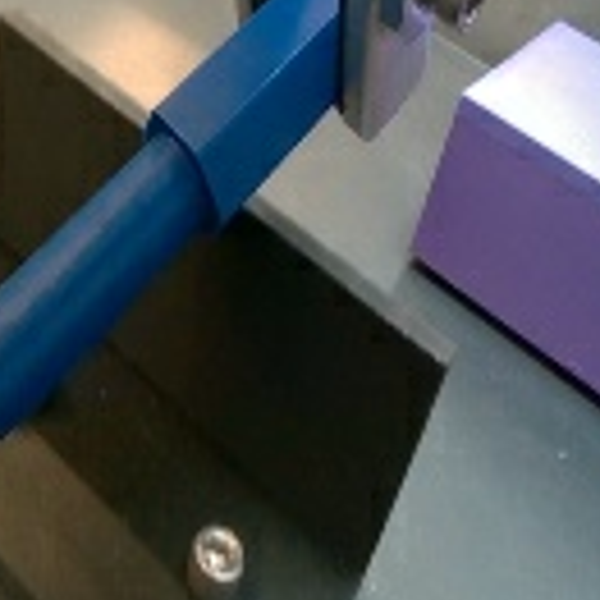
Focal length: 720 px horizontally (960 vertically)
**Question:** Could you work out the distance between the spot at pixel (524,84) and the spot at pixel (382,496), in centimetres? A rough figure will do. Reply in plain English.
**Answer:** The segment joining the spot at pixel (524,84) and the spot at pixel (382,496) has a length of 18 centimetres.

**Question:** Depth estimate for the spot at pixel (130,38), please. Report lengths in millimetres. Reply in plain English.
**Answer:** Measured from the camera, the spot at pixel (130,38) is 319 millimetres away.

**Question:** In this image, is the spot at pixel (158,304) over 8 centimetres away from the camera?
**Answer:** Yes.

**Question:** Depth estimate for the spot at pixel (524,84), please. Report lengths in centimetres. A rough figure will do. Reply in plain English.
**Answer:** From the viewpoint of this photo, the spot at pixel (524,84) is 28 centimetres away.

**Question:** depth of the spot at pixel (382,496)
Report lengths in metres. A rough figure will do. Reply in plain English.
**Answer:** The spot at pixel (382,496) is at a depth of 0.15 metres.

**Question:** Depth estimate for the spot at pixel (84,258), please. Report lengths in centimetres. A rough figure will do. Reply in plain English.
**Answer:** From the viewpoint of this photo, the spot at pixel (84,258) is 12 centimetres away.

